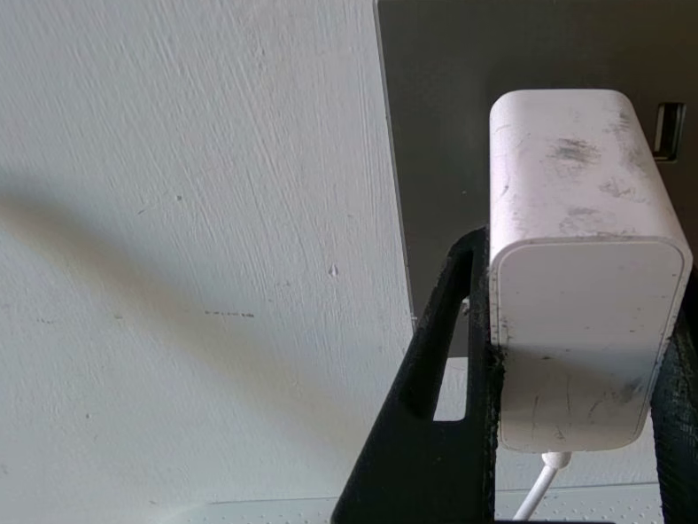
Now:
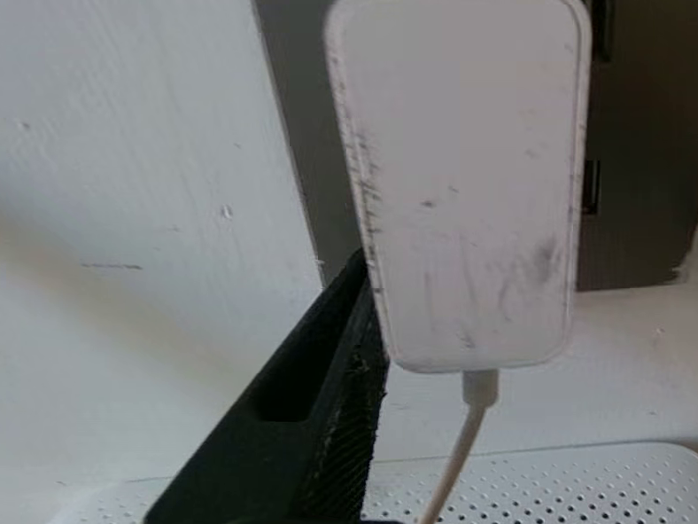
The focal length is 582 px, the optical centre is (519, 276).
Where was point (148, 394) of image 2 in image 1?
[243, 426]
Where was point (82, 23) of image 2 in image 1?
[237, 118]
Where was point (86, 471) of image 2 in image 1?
[177, 492]
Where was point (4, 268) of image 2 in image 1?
[137, 313]
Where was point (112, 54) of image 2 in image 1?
[257, 142]
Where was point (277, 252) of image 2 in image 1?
[375, 305]
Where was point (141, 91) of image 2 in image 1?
[277, 172]
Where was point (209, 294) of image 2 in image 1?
[310, 340]
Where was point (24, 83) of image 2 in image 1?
[181, 164]
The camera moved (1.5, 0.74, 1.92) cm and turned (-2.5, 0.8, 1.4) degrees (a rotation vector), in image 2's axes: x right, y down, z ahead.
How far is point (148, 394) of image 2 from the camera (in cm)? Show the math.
In image 1: (243, 426)
Lens distortion: small
With the camera's turn undone = (243, 426) rotated by (2.5, -0.8, -1.4) degrees = (239, 407)
Disparity in x = 239 - 148 = 91 px
Pixels from centre = 239 - 519 = -280 px
Depth = (focal length * move right - pixels from centre * move ahead) / disparity = (582 * 1.5 - (-280) * 1.92) / 91 = (873 - (-537.6)) / 91 = 1410.6 / 91 = 15.5 cm
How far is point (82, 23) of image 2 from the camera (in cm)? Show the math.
In image 1: (237, 118)
Lens distortion: small
With the camera's turn undone = (237, 118) rotated by (2.5, -0.8, -1.4) degrees = (219, 96)
Disparity in x = 219 - 82 = 137 px
Pixels from centre = 219 - 519 = -300 px
Depth = (focal length * move right - pixels from centre * move ahead) / disparity = (582 * 1.5 - (-300) * 1.92) / 137 = (873 - (-576)) / 137 = 1449 / 137 = 10.6 cm
